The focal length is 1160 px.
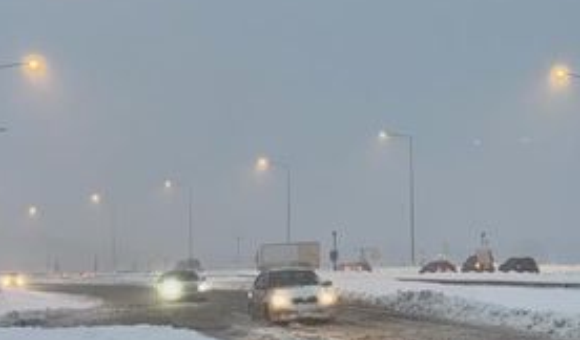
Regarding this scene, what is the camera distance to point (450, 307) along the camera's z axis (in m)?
34.1

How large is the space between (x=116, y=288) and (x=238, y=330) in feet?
147

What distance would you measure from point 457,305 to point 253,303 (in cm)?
606

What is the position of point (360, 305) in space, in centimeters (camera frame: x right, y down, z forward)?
(240, 465, 3951)

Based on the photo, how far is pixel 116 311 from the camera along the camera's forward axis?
39835 mm

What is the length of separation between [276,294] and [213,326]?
6.02ft

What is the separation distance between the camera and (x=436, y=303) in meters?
35.9

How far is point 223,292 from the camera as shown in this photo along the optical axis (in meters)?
57.8

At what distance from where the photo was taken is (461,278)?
4994 cm

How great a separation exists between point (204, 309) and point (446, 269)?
118 feet

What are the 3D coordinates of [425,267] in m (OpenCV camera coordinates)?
(8.77, 6.33, 74.45)

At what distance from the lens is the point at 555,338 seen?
23.2 metres

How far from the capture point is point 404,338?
24064mm

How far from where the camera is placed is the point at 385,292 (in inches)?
1681

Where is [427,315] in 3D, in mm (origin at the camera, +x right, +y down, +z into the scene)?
(3878, 4129, 32387)

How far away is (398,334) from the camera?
83.0 ft
